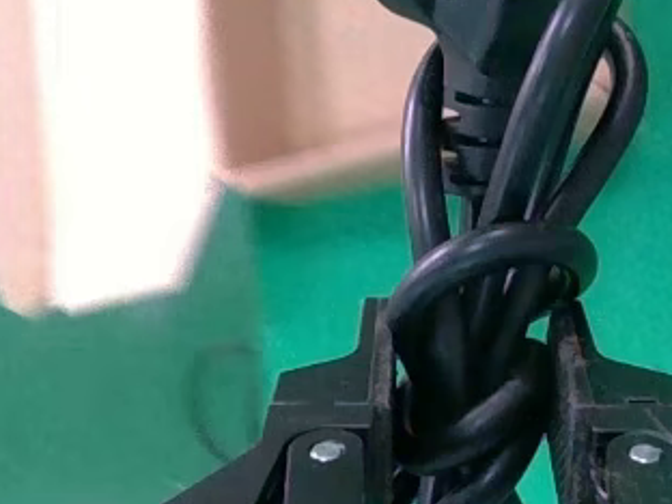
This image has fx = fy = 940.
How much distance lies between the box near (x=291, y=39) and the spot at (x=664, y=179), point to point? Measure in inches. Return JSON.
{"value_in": 7.5}
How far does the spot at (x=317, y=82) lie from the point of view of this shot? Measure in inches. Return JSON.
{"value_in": 18.1}
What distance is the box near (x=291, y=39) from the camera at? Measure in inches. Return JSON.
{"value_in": 18.3}
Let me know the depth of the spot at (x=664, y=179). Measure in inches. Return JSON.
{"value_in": 15.0}
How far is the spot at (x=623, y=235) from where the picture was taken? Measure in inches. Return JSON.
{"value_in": 15.3}
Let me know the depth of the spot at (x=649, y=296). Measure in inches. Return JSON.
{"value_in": 15.0}
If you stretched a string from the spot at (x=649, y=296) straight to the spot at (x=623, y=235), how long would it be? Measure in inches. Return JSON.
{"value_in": 1.1}
